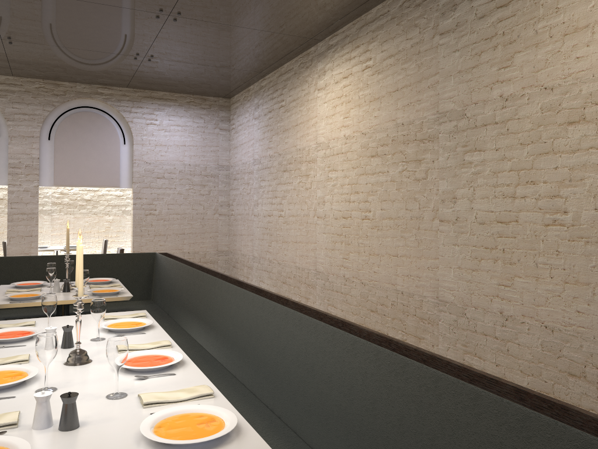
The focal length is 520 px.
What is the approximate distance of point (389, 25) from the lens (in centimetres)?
570

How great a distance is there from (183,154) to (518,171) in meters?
7.58

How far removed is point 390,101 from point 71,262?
12.3ft

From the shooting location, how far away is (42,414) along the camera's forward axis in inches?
69.3

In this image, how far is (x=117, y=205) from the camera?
11299 millimetres

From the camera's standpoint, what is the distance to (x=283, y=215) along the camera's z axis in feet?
27.2

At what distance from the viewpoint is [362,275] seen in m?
6.15

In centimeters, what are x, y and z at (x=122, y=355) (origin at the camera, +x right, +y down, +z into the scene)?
(-70, 60, 205)

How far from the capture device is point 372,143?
5988mm

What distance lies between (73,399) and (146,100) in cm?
908

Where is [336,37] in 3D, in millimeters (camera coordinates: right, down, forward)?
(487, -2174, 6796)

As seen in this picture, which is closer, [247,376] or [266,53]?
[247,376]

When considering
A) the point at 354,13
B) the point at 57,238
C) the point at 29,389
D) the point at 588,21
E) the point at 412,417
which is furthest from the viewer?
the point at 57,238

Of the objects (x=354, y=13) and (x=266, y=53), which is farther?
(x=266, y=53)

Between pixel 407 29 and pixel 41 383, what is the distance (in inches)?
184

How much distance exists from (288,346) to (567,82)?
9.05ft

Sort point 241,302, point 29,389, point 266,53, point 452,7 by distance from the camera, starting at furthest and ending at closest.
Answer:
point 266,53 > point 452,7 > point 241,302 > point 29,389

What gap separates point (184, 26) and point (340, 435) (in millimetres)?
5754

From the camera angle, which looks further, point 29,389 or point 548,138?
point 548,138

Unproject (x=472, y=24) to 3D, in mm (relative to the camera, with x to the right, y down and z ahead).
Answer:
(1529, -1575, 4570)

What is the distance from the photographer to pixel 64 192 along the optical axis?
35.6 ft

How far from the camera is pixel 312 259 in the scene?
7.35 metres

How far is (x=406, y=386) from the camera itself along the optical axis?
177cm
